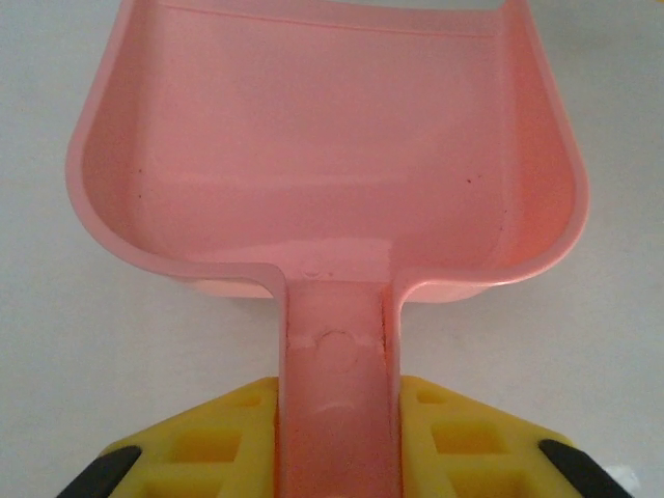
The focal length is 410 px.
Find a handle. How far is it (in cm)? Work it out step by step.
Location: (339, 352)
Opposite edges: (280, 389), (397, 389)
Size in pixels = 397 − 280 = 117 px
Real size ≈ 2.3 cm
Distance from the camera = focal length × real size / size in pixels = 410 × 2.3 / 117 = 8.1 cm
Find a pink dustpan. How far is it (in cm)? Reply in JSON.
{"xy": [351, 161], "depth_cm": 14.0}
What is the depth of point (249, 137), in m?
0.139
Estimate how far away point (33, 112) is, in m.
0.180
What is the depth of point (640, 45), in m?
0.198
